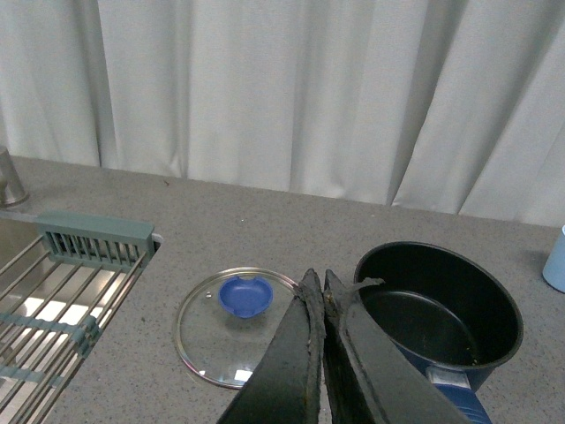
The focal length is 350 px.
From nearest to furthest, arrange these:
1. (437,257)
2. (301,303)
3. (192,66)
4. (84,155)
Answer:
(301,303)
(437,257)
(192,66)
(84,155)

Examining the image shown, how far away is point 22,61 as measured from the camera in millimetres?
608

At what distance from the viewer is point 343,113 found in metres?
0.589

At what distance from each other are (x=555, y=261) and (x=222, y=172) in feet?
1.843

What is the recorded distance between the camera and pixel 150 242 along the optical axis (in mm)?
557

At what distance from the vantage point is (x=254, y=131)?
2.035 ft

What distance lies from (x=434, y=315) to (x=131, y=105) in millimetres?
594

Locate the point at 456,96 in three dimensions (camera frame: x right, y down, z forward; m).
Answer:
(0.265, -0.184, 0.530)

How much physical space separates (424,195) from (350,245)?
194 mm

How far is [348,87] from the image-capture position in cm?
56.4

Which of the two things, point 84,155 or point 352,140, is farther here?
point 84,155

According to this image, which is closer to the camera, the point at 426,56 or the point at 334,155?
the point at 426,56

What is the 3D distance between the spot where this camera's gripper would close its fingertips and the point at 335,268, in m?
0.426

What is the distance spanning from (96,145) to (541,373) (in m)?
0.804

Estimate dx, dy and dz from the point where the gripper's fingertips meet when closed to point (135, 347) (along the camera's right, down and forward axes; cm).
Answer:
(-17.5, 12.7, 29.1)

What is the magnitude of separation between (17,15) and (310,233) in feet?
1.935

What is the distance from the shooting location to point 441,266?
434mm

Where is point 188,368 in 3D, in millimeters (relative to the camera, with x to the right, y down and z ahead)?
(-100, 160, 373)

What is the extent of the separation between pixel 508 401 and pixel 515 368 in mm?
49

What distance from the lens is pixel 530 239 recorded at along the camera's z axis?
61.1cm

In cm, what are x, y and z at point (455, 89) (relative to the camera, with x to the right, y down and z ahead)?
(26.0, -19.2, 52.4)

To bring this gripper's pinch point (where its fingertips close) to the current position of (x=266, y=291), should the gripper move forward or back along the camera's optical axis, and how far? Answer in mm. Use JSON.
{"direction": "forward", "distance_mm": 297}

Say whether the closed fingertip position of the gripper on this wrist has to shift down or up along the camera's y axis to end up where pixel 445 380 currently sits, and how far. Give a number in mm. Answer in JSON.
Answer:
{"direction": "down", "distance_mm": 121}

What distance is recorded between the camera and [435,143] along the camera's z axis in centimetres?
57.5

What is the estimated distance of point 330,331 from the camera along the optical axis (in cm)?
8.3

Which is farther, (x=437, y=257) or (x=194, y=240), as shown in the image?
(x=194, y=240)

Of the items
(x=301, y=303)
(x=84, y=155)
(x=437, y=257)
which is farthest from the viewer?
(x=84, y=155)
